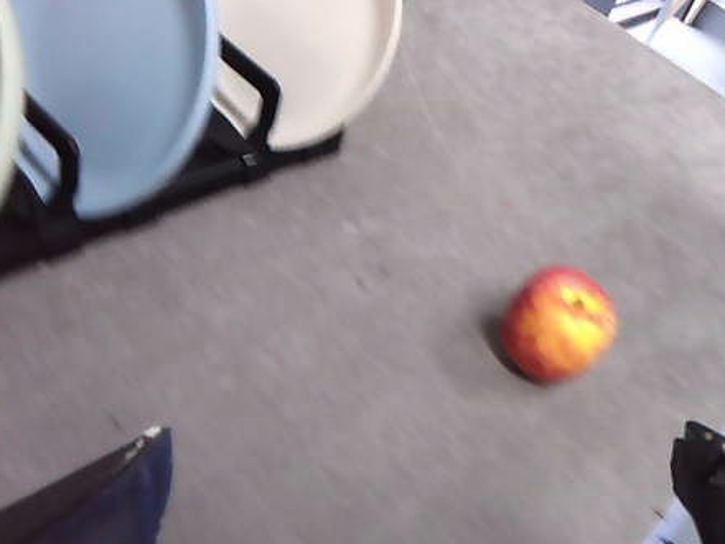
Query: Would you say the surface at x=587, y=9 or the surface at x=173, y=182 is farther from the camera? Format: JSON
Result: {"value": "surface at x=587, y=9"}
Query: Tell me the distance from the viewpoint to the surface at x=142, y=355. Use mm. Format: JSON
Result: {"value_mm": 456}
Query: Is the surface at x=681, y=84 or is the surface at x=686, y=330 the farther one from the camera? Format: JSON
Result: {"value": "surface at x=681, y=84"}
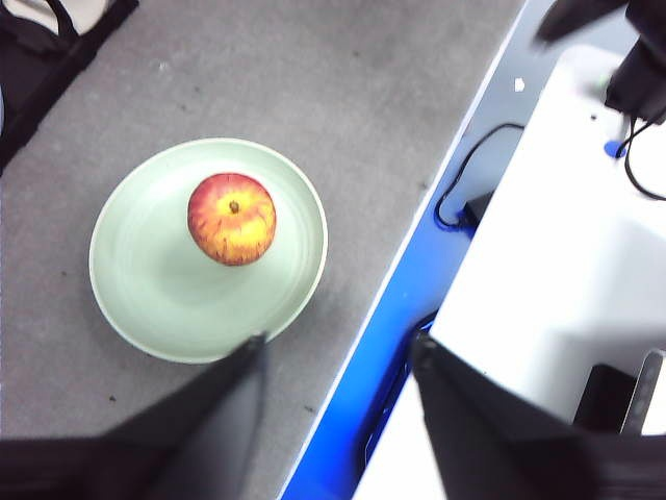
Query: Would you say the surface at x=120, y=229 or the surface at x=134, y=94 is farther from the camera? Format: JSON
Result: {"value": "surface at x=134, y=94"}
Query: Tell me the distance from the viewpoint to the surface at x=404, y=144. Use mm. Format: JSON
Result: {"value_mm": 454}
Query: Is the surface at x=374, y=238 or is the surface at x=463, y=393 the farther one from the camera? Format: JSON
Result: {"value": "surface at x=374, y=238"}
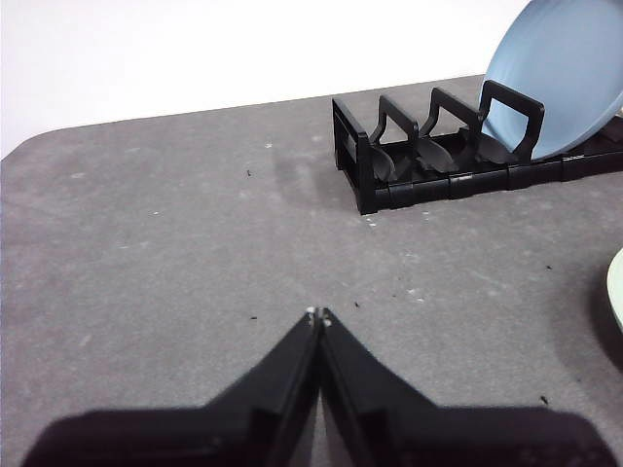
Query: Would you say the surface at x=240, y=149 or the surface at x=2, y=227 is farther from the camera? Format: JSON
Result: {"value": "surface at x=240, y=149"}
Query: Tell me the distance from the viewpoint to the surface at x=575, y=244. Use mm. Format: JSON
Result: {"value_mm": 352}
Query: Is the surface at x=385, y=105 or is the surface at x=491, y=403 the farther one from the camera? Format: JSON
Result: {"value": "surface at x=385, y=105"}
